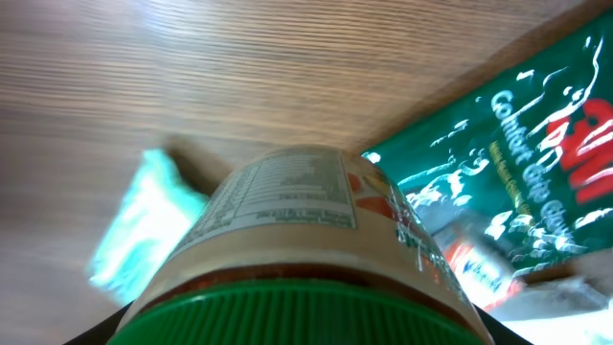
Tell which is farther away: the spot at pixel (453, 108) or the spot at pixel (597, 295).
Answer: spot at pixel (597, 295)
Which sits further from the lens, the spot at pixel (508, 201) or the spot at pixel (120, 154)?
Answer: spot at pixel (120, 154)
Is the spot at pixel (553, 275) nearer the camera than the spot at pixel (319, 107) is? Reply YES or NO.
Answer: NO
Distance of the spot at pixel (297, 113) from the lens? (in centimetres) Round it.
Answer: 20
How far do you reckon the spot at pixel (297, 113) is from the spot at pixel (453, 108)? (in centimetres) Round it.
Answer: 9
Could you tell me how far apart the spot at pixel (508, 201) and the spot at pixel (553, 275) really are? (in centimetres) Round it.
Answer: 9
